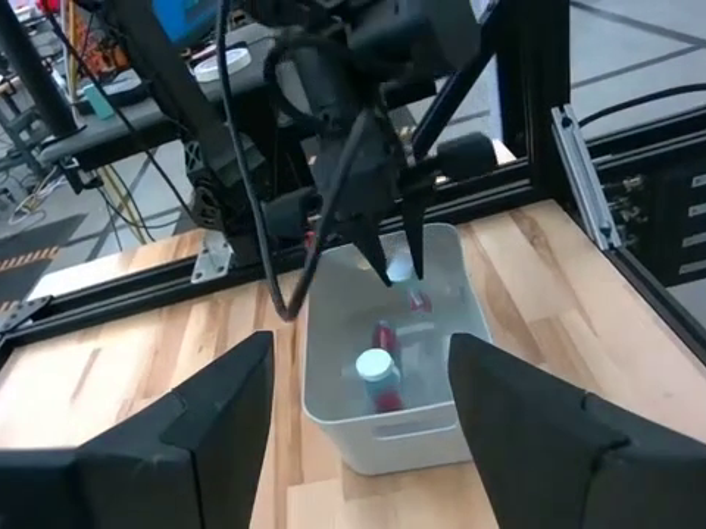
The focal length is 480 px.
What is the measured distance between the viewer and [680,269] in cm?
62.8

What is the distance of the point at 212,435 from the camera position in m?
0.063

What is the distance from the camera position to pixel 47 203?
3570 millimetres

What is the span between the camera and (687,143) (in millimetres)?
542

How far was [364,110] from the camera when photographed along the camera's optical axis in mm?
346

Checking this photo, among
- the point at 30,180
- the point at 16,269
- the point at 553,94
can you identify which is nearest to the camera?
the point at 553,94

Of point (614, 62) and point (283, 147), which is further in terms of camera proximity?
point (614, 62)

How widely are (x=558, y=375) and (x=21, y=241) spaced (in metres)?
3.677

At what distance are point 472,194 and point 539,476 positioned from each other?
54.5 cm

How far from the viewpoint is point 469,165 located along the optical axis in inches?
14.04

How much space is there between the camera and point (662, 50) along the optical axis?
289.1 centimetres

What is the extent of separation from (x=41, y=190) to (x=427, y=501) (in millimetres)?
4493

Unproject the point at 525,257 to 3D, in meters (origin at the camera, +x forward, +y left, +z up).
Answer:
(0.498, -0.175, 0.007)

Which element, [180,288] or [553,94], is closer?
[553,94]

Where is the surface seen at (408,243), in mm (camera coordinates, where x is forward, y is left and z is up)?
(396, -44, 17)

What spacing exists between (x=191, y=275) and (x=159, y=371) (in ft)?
0.456

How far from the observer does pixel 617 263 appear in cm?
45.8

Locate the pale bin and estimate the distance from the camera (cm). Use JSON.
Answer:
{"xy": [393, 426], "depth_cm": 30.4}
